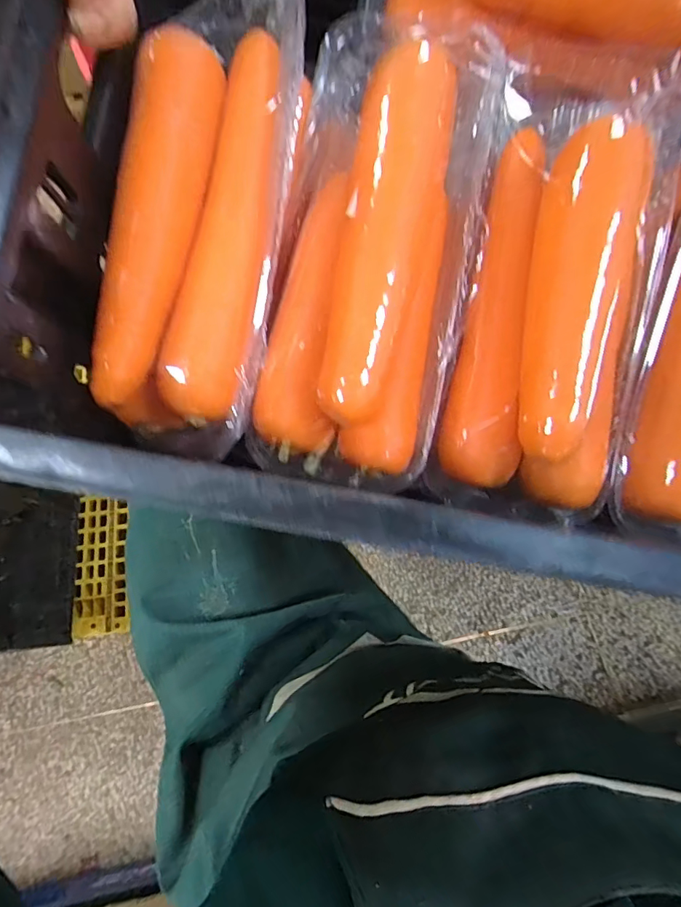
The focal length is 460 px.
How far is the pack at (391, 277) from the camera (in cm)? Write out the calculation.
Edges: (421, 11), (331, 483)
Actual size ≈ 22.8 cm
Apparent size = sqrt((421 - 331)^2 + (483 - 11)^2) = 481 px
Depth = focal length * actual size / apparent size = 460 * 22.8 / 481 = 21.8 cm
